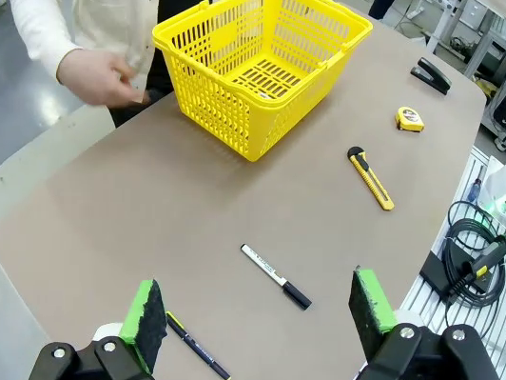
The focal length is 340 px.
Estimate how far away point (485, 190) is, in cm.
81.2
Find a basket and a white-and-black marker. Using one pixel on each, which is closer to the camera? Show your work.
Basket: at (253, 58), depth ≈ 76.4 cm
White-and-black marker: at (291, 291), depth ≈ 48.5 cm
Compare the depths: 48.5 < 76.4
Closer: white-and-black marker
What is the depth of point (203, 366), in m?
0.42
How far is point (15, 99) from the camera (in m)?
1.86
